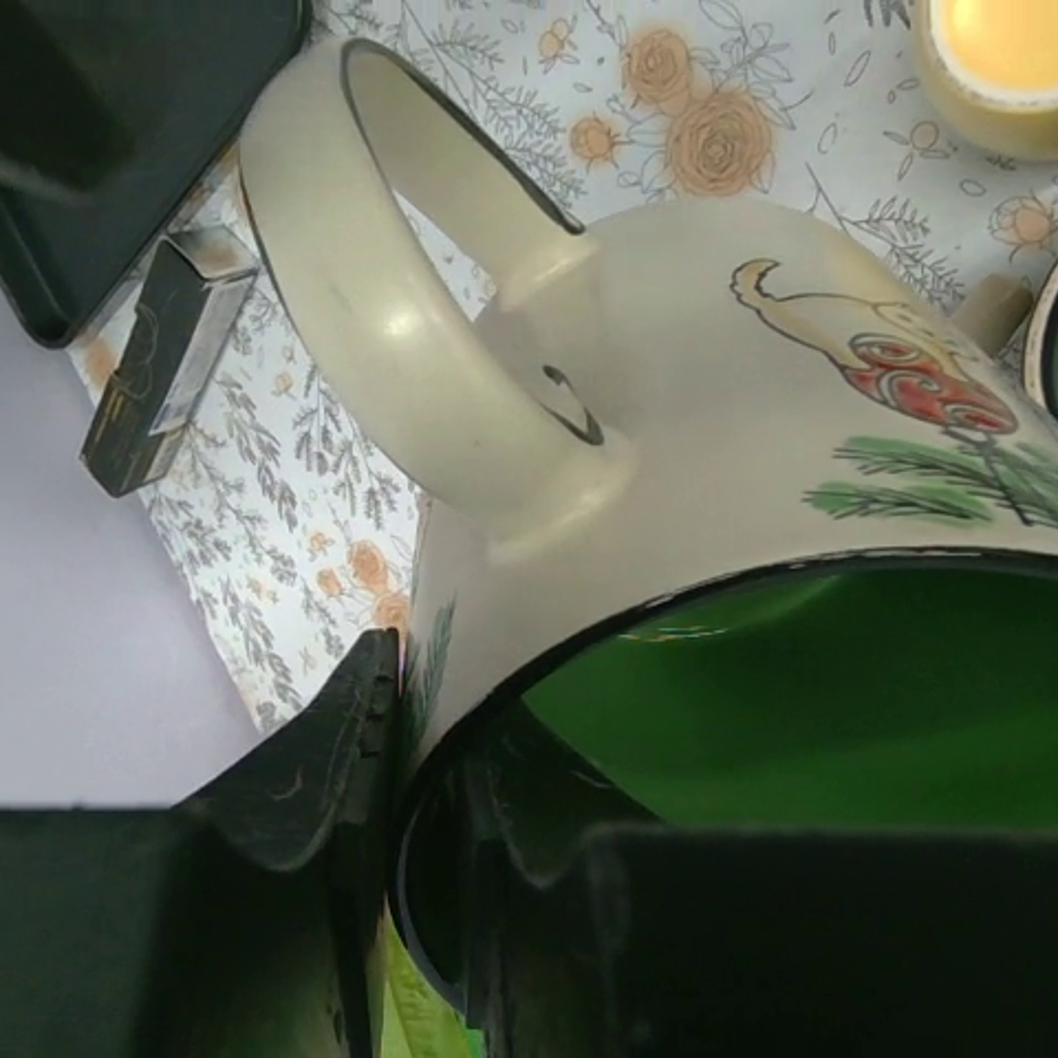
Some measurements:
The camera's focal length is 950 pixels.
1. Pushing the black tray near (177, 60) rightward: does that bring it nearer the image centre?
Yes.
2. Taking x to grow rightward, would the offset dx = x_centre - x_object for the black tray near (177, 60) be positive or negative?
Positive.
